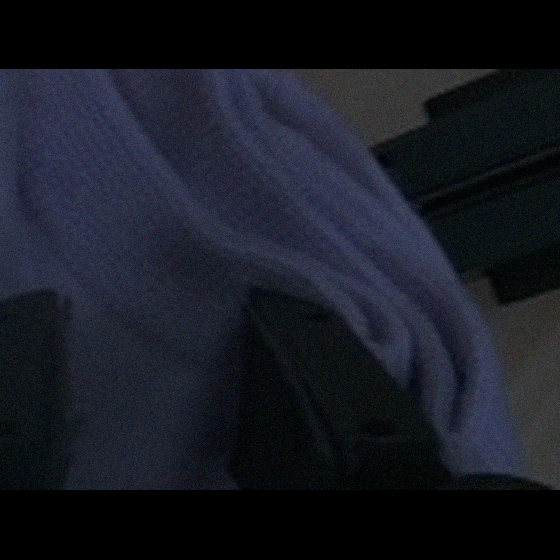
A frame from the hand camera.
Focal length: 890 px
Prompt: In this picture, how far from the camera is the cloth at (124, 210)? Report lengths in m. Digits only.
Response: 0.092

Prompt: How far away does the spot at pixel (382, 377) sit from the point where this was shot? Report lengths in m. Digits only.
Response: 0.079

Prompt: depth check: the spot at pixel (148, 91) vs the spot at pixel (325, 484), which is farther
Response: spot at pixel (148, 91)

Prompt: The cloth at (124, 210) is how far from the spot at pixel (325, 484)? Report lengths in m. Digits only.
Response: 0.037

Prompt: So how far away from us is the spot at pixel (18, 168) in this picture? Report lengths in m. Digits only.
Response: 0.090

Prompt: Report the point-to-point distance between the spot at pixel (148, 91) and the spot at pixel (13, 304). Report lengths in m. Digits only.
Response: 0.028

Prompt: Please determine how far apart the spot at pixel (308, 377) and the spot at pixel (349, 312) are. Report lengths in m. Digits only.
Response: 0.015

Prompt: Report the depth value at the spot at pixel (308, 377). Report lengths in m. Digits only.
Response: 0.079

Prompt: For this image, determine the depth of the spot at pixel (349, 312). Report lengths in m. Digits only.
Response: 0.092

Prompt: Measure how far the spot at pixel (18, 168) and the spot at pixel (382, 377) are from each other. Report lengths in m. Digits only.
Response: 0.042

